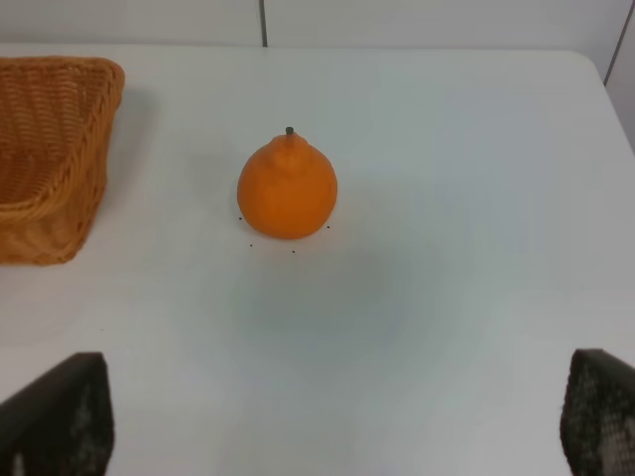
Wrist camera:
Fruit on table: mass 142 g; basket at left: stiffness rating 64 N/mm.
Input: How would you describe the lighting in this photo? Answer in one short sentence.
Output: The scene is evenly lit with soft, diffuse light.
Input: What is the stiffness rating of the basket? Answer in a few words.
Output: 64 N/mm
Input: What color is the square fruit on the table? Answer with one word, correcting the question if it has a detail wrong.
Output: Round
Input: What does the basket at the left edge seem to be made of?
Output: Brown woven wicker
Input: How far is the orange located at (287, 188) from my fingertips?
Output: 0.342 metres.
